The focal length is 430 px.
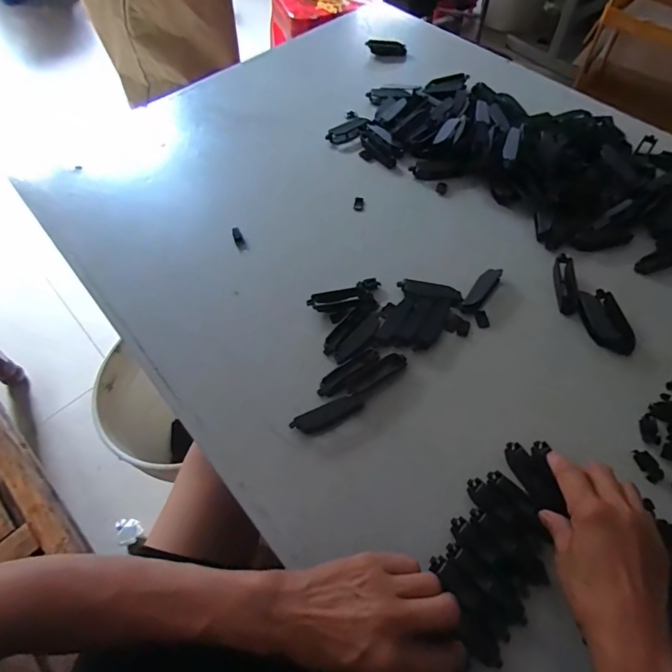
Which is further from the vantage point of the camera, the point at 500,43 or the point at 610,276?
the point at 500,43

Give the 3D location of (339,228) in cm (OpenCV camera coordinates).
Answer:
(0.4, -14.5, 57.9)

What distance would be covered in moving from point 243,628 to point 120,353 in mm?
578

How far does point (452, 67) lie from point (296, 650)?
0.86m

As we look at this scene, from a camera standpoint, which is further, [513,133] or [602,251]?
[513,133]

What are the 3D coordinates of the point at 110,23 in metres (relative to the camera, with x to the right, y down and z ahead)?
(-0.583, -0.809, 1.115)

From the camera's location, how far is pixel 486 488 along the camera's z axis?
39.0 cm

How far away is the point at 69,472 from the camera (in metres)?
0.99

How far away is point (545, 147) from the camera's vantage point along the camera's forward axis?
0.60 meters

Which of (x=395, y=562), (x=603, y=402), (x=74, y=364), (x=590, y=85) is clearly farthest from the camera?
(x=590, y=85)

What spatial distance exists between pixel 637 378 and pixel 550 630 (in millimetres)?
259

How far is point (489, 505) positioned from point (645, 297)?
0.31 metres

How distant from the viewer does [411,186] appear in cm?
61.6

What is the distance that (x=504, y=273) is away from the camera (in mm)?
527

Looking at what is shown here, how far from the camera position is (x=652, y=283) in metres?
0.50

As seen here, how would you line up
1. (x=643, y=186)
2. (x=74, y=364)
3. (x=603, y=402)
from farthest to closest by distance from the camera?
(x=74, y=364) → (x=643, y=186) → (x=603, y=402)

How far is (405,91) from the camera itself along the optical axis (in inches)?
28.09

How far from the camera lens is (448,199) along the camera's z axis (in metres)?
0.60

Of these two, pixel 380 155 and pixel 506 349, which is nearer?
pixel 506 349

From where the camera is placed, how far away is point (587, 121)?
662 mm

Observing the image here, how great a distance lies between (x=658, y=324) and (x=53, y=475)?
3.935 feet

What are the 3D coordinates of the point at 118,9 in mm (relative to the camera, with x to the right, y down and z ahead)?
(-539, -811, 1070)

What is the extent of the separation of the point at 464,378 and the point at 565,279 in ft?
0.60
